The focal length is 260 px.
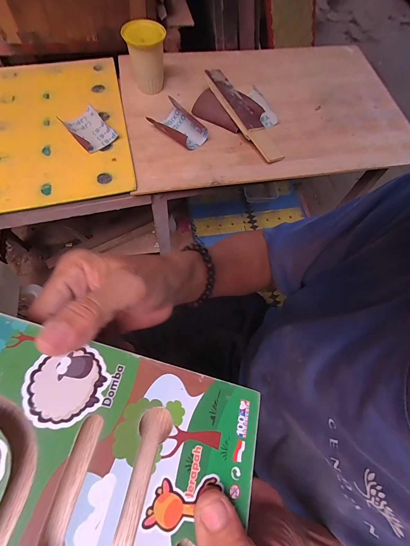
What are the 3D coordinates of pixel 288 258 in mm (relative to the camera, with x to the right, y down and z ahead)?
(104, -18, 332)

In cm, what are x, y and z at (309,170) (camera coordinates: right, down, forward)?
(19.9, -19.6, 50.7)

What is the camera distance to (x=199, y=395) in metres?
0.176

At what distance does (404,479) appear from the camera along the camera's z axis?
6.95 inches

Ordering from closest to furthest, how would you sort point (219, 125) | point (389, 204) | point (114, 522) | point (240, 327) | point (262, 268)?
point (114, 522)
point (389, 204)
point (262, 268)
point (240, 327)
point (219, 125)

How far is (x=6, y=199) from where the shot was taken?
0.446m

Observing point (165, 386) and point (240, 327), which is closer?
point (165, 386)

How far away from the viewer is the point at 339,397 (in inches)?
9.26

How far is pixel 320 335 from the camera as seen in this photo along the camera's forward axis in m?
0.270

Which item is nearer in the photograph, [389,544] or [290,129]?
[389,544]

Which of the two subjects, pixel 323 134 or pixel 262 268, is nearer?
pixel 262 268

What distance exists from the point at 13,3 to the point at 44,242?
28.08 inches

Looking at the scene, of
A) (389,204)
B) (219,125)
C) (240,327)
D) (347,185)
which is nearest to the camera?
(389,204)

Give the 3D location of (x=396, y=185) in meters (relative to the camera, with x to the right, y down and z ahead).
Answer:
(0.164, -0.075, 0.226)

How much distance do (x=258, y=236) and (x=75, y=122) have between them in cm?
43.5

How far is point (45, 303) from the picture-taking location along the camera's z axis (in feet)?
0.571

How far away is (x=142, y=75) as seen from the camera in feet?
1.756

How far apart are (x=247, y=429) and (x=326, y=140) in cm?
58.2

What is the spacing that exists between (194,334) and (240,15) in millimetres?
708

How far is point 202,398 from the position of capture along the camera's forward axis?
0.176 meters

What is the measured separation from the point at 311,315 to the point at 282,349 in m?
0.074

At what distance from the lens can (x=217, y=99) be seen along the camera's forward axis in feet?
1.718

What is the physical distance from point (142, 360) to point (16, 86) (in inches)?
27.41
